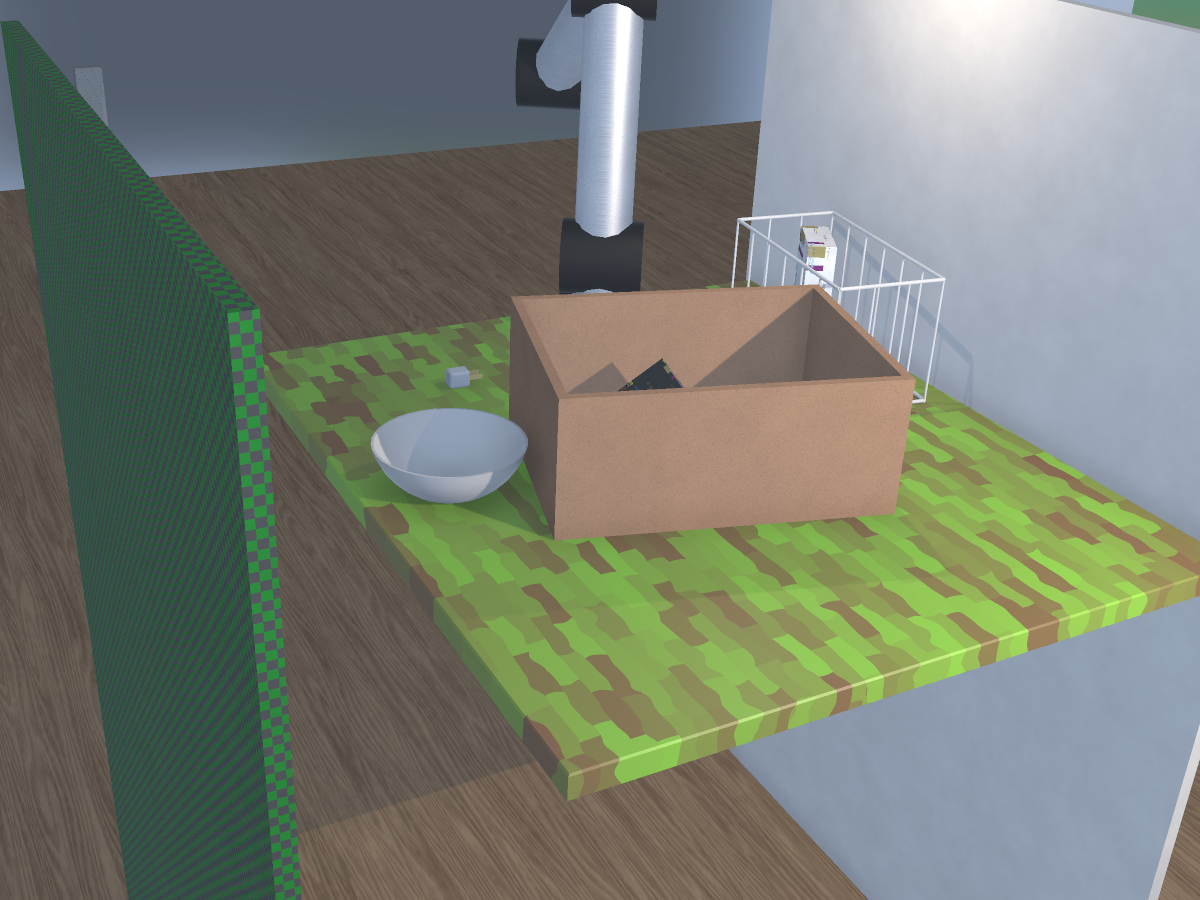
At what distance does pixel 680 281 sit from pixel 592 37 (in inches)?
119.19

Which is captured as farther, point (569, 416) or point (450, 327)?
point (450, 327)

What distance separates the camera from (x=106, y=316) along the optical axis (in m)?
1.309

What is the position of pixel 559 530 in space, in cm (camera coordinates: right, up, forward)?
(-4.4, -8.8, 152.8)

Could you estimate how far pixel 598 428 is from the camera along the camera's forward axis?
1.481 m

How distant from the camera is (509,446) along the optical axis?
1651 mm

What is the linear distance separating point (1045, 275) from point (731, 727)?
78.6 centimetres

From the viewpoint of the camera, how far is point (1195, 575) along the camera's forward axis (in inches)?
60.04

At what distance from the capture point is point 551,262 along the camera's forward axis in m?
5.073

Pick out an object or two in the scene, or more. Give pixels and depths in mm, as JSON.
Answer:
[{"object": "bowl", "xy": [449, 453], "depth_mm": 1677}]

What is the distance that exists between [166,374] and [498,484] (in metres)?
0.544

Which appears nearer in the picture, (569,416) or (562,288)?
(569,416)

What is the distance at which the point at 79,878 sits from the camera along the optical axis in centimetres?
229.4

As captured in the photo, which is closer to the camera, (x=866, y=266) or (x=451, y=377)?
(x=451, y=377)

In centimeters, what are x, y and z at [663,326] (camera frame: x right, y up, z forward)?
(8.0, 15.5, 176.7)

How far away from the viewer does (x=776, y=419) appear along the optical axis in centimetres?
152.5

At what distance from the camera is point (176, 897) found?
5.433ft

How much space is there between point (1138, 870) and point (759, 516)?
2.305 ft
